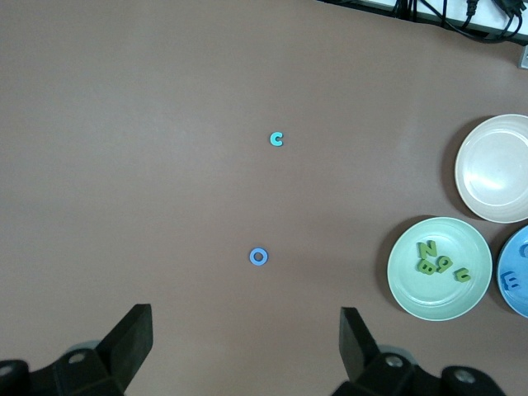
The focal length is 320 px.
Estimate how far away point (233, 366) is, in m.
0.620
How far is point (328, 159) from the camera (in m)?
0.594
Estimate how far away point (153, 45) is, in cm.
57.0
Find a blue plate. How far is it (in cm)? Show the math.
Pixel: (512, 271)
Opposite edges: (512, 236), (512, 308)
Size in the image = 308 - 236 = 72 px
True size ≈ 13.8 cm
Distance = focal length · true size / size in the image = 320 · 13.8 / 72 = 61.3 cm
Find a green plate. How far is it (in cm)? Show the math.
Pixel: (444, 294)
Opposite edges: (388, 268), (492, 268)
Size in the image = 492 - 388 = 104 px
True size ≈ 19.6 cm
Distance = focal length · true size / size in the image = 320 · 19.6 / 104 = 60.3 cm
